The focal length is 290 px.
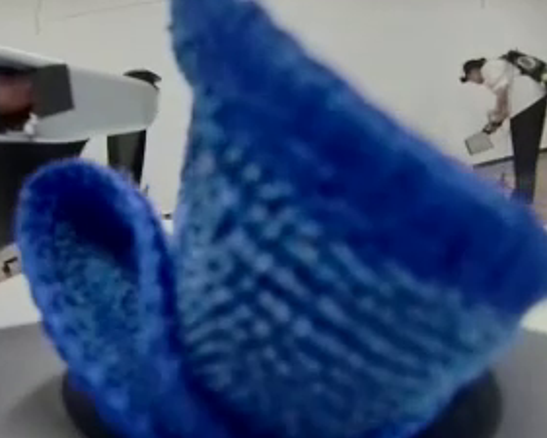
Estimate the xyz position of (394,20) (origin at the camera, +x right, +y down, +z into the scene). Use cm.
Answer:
(130.0, -205.4, 247.5)

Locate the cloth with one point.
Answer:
(289, 226)

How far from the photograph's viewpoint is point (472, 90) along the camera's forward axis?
9.221 ft

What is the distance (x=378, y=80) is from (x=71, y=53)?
3.250 m

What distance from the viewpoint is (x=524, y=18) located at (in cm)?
251.6

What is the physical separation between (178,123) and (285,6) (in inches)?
62.54

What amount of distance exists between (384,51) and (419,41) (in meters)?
0.469

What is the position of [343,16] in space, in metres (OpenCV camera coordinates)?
(0.712, -2.014, 2.430)

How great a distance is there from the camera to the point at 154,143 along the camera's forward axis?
2.747 m

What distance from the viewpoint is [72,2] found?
7.026 feet

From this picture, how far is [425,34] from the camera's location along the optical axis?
254.5cm

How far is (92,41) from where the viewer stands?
2324 millimetres

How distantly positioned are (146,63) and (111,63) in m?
0.376

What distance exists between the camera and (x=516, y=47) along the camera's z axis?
2.654m

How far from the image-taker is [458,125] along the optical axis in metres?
2.947
